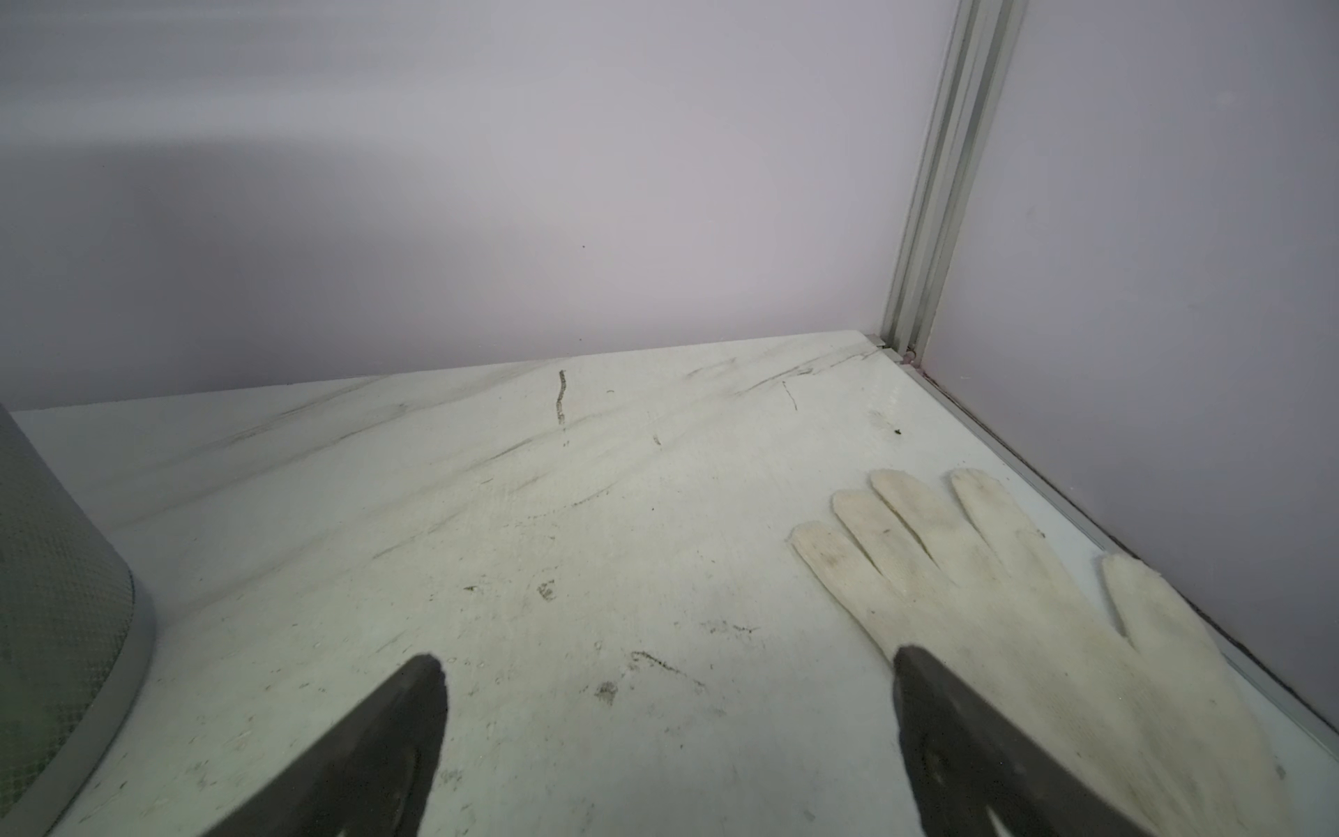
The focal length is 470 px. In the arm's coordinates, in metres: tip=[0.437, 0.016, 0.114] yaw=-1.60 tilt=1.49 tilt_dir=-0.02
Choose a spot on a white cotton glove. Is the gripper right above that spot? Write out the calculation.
White cotton glove: pixel (1132, 707)
Going straight down, the gripper lands: below the image
Offset right in the image ≈ 0.176 m
Offset up in the image ≈ 0.039 m
Image right, in the arm's axes = (cos(yaw), sin(yaw)) = (cos(-1.60), sin(-1.60)) = (-0.029, -1.000)
Image up, in the arm's axes = (-sin(yaw), cos(yaw)) = (1.000, -0.029)
Move = offset right * image right + offset up * image up = 0.176 * (-0.029, -1.000) + 0.039 * (1.000, -0.029) = (0.034, -0.177) m
New position = tip + move = (0.437, 0.016) + (0.034, -0.177) = (0.471, -0.161) m
Length of the move = sqrt(0.034^2 + (-0.177)^2) = 0.180 m
Lined up (within 0.02 m)? 0.180 >= 0.02, so no
